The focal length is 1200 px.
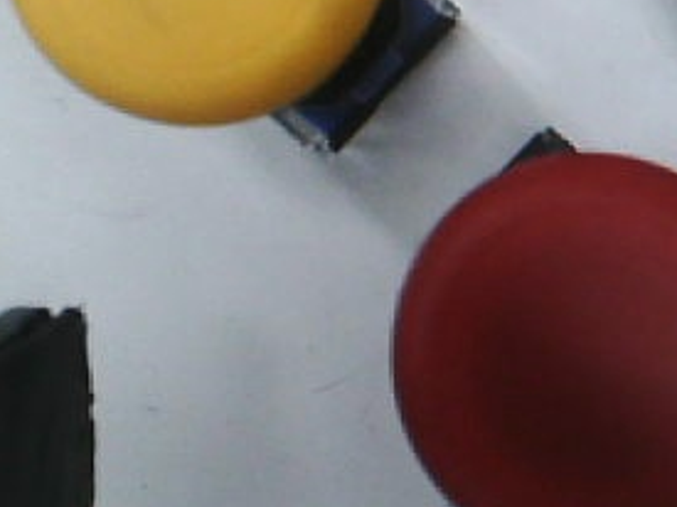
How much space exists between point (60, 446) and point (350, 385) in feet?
0.304

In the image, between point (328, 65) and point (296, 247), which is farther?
point (296, 247)

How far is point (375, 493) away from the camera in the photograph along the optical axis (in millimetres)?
192

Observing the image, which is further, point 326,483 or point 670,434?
point 326,483

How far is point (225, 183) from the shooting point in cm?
19.2

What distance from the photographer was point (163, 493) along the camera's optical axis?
0.197 m

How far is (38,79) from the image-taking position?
0.195m

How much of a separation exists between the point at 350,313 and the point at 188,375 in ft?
0.087

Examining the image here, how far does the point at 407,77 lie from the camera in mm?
186

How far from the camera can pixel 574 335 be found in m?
0.113

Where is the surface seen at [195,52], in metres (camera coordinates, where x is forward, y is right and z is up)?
(0.116, -0.013, 0.019)

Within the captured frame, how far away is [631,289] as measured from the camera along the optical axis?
0.367ft

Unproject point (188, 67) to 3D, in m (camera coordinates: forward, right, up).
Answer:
(0.116, -0.014, 0.018)

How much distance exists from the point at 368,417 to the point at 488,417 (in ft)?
0.255

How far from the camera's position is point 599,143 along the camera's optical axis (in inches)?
7.17

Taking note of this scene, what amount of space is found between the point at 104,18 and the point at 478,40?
0.264 feet

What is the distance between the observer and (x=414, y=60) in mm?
167

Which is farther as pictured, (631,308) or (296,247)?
(296,247)

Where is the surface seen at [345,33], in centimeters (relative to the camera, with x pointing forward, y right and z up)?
(11.6, 0.1, 2.1)

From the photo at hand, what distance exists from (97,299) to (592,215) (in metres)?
0.104

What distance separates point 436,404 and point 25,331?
1.50 inches
